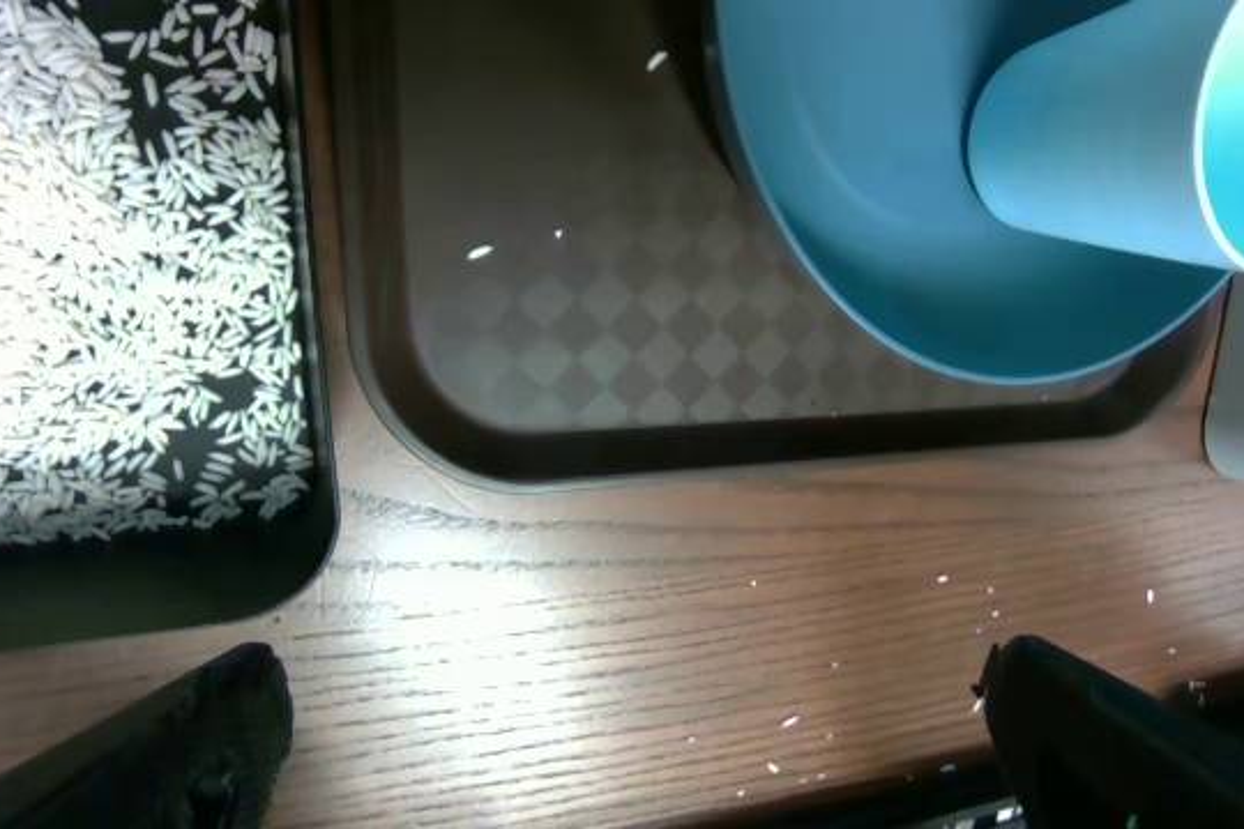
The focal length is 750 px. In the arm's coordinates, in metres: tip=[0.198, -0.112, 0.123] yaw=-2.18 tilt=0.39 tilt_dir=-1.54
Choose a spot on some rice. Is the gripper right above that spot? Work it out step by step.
Rice: at (90, 252)
Going straight down, the gripper lands at: (487, 434)
Gap right in the image ≈ -0.092 m
Gap up in the image ≈ 0.052 m
Image right, in the arm's axes = (cos(yaw), sin(yaw)) = (cos(-2.18), sin(-2.18)) = (-0.572, -0.820)
Image up, in the arm's axes = (-sin(yaw), cos(yaw)) = (0.820, -0.572)
Move = gap right · image right + gap up · image up = -0.092 · (-0.572, -0.820) + 0.052 · (0.820, -0.572) = (0.095, 0.046) m
Target = tip + move = (0.198, -0.112) + (0.095, 0.046) = (0.293, -0.066) m
Distance to move = √(0.095² + 0.046²) = 0.106 m
Lined up (within 0.02 m)? 0.106 ≥ 0.02, so no
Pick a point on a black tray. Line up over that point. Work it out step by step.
Black tray: at (623, 353)
Going straight down, the gripper lands at: (487, 434)
Gap right in the image ≈ 0.041 m
Gap up in the image ≈ 0.021 m
Image right, in the arm's axes = (cos(yaw), sin(yaw)) = (cos(-2.18), sin(-2.18)) = (-0.572, -0.820)
Image up, in the arm's axes = (-sin(yaw), cos(yaw)) = (0.820, -0.572)
Move = gap right · image right + gap up · image up = 0.041 · (-0.572, -0.820) + 0.021 · (0.820, -0.572) = (-0.006, -0.046) m
Target = tip + move = (0.198, -0.112) + (-0.006, -0.046) = (0.192, -0.158) m
Distance to move = √((-0.006)² + (-0.046)²) = 0.046 m
Already lined up (within 0.02 m)? 0.046 ≥ 0.02, so no
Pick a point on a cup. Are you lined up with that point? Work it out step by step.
Cup: at (1166, 127)
Going straight down, the gripper lands at: (487, 434)
Gap right in the image ≈ 0.141 m
Gap up in the image ≈ 0.080 m
Image right, in the arm's axes = (cos(yaw), sin(yaw)) = (cos(-2.18), sin(-2.18)) = (-0.572, -0.820)
Image up, in the arm's axes = (-sin(yaw), cos(yaw)) = (0.820, -0.572)
Move = gap right · image right + gap up · image up = 0.141 · (-0.572, -0.820) + 0.080 · (0.820, -0.572) = (-0.015, -0.161) m
Target = tip + move = (0.198, -0.112) + (-0.015, -0.161) = (0.183, -0.273) m
Distance to move = √((-0.015)² + (-0.161)²) = 0.162 m
Lined up (within 0.02 m)? 0.162 ≥ 0.02, so no
